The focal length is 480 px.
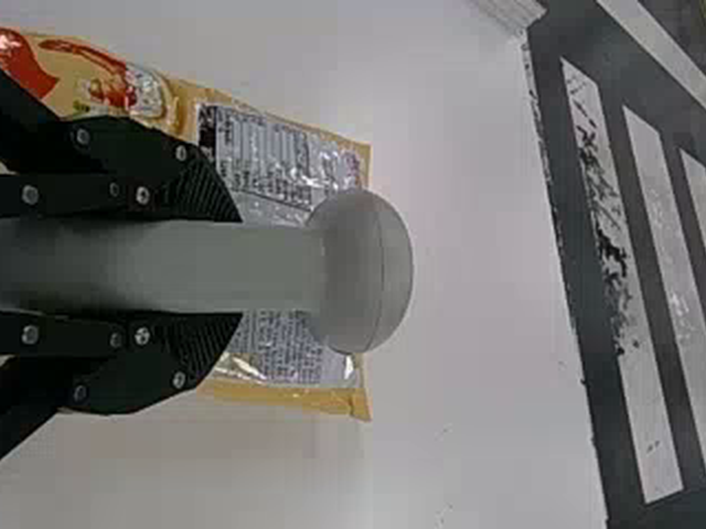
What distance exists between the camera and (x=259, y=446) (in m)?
0.28

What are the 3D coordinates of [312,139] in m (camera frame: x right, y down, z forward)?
(-0.025, -0.077, 0.297)

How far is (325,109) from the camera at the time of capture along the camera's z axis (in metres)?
0.39

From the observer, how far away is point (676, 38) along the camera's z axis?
14.126 feet

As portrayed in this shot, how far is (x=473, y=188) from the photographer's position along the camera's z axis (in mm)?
471

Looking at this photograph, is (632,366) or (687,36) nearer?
(632,366)

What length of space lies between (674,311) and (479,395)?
280.9 centimetres

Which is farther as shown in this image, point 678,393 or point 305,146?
point 678,393

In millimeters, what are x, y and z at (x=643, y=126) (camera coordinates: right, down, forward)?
(1965, -937, 3085)

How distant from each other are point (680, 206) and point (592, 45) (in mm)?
1274

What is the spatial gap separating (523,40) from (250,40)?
7.840 feet

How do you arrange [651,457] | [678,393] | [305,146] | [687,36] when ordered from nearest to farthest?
[305,146], [651,457], [678,393], [687,36]

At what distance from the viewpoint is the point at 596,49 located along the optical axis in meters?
2.94

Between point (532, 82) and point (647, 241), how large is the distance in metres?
1.17

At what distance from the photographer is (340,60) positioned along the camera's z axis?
41.0 cm

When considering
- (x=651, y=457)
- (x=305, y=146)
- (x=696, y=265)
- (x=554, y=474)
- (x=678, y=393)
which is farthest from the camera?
(x=696, y=265)

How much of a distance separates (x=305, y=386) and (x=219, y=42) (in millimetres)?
248

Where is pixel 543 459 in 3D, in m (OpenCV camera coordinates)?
(0.174, 0.178, 0.423)

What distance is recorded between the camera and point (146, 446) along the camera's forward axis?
9.77 inches

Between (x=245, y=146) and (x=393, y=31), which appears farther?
(x=393, y=31)

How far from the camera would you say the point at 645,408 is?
211.0 cm

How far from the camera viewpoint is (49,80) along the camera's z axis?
0.22 metres

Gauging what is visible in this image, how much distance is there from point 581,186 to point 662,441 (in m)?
1.27
